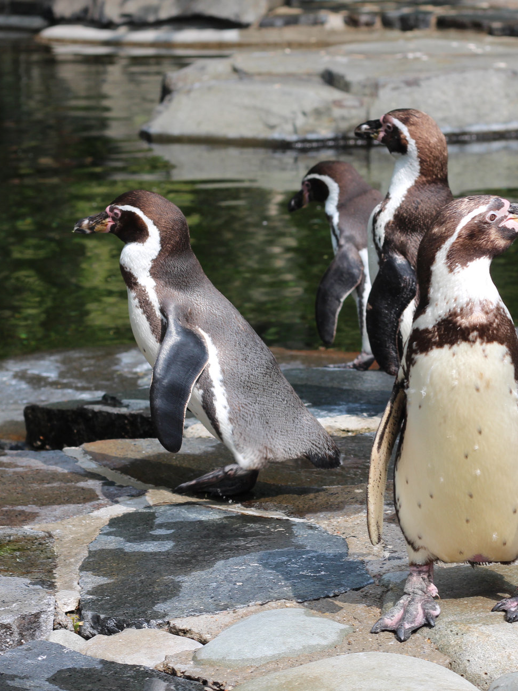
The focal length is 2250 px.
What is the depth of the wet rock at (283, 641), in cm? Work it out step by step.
Edges: (194, 661), (347, 625)
Real size: about 35.5 cm
Size in pixels = sqrt((347 - 194)^2 + (661 - 625)^2) = 157 px
Depth = focal length * real size / size in pixels = 2250 * 35.5 / 157 = 508.8 cm
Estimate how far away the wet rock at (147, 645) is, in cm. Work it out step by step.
Edges: (79, 650), (201, 644)
Real size: about 27.8 cm
Size in pixels = sqrt((201 - 79)^2 + (650 - 644)^2) = 122 px
Depth = focal length * real size / size in pixels = 2250 * 27.8 / 122 = 512.7 cm
